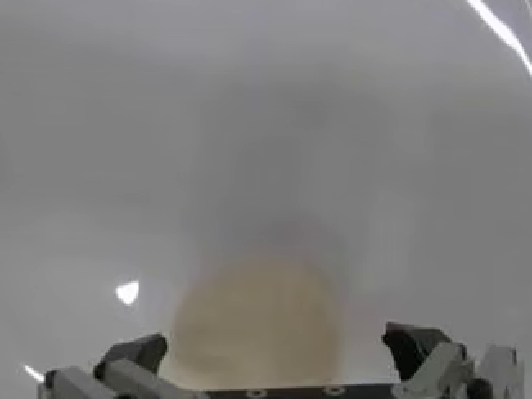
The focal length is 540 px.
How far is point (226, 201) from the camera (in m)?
0.268
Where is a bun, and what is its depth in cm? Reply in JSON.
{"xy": [257, 327], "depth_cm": 26.2}
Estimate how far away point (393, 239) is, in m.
0.276
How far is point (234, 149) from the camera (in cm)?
26.8
